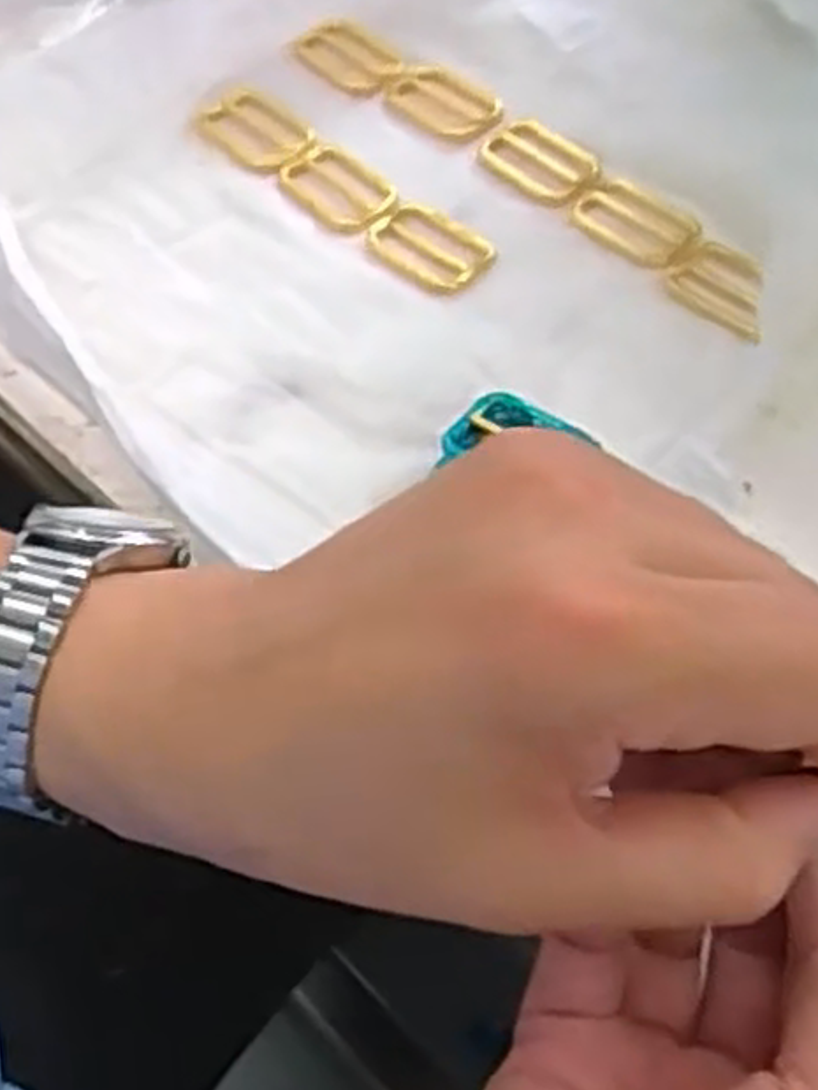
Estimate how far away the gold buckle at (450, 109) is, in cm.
51.8
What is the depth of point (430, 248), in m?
0.475
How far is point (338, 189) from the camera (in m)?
0.494
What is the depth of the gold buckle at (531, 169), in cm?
49.5
